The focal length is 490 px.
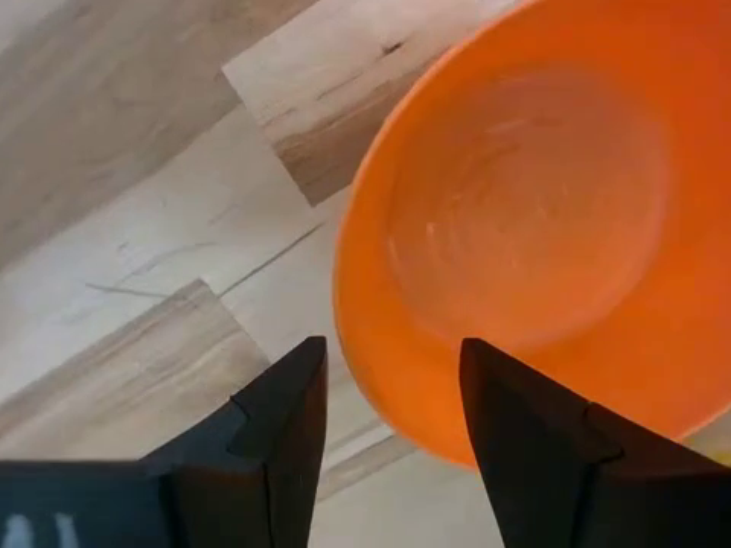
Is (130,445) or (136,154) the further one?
(130,445)

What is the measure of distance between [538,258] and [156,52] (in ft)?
0.396

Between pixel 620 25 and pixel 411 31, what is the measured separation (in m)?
0.049

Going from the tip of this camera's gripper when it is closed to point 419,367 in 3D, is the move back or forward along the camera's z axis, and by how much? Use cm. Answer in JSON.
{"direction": "forward", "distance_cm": 3.4}

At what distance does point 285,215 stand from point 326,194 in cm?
1.3

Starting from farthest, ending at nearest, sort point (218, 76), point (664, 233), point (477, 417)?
point (664, 233)
point (218, 76)
point (477, 417)

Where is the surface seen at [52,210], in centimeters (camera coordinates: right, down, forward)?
(-8.5, -1.7, 13.1)

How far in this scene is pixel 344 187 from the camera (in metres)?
0.141

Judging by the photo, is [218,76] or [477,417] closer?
[477,417]

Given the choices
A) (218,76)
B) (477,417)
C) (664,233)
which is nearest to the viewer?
(477,417)

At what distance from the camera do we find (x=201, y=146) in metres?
0.131

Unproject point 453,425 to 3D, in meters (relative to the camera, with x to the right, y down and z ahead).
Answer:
(0.024, 0.041, 0.133)

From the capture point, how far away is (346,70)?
0.129 meters

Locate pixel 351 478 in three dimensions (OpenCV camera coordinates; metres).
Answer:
(-0.006, 0.077, 0.185)

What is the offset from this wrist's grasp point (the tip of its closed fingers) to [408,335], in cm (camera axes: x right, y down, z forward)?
(0.5, -0.2, 3.8)

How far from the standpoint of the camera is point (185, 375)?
0.514 feet

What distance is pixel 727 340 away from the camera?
132 millimetres

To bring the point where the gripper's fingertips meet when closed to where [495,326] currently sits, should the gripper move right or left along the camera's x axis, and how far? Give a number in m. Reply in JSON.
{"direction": "right", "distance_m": 0.034}

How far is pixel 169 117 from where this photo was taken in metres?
0.126

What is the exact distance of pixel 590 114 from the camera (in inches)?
5.33

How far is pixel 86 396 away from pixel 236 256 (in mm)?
69

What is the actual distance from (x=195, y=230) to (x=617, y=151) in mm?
122

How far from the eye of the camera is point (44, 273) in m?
0.137

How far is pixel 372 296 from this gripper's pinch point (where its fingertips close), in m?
0.031

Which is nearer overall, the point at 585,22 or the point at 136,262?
the point at 585,22

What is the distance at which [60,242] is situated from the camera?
0.134m

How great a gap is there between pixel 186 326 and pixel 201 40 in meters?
0.081
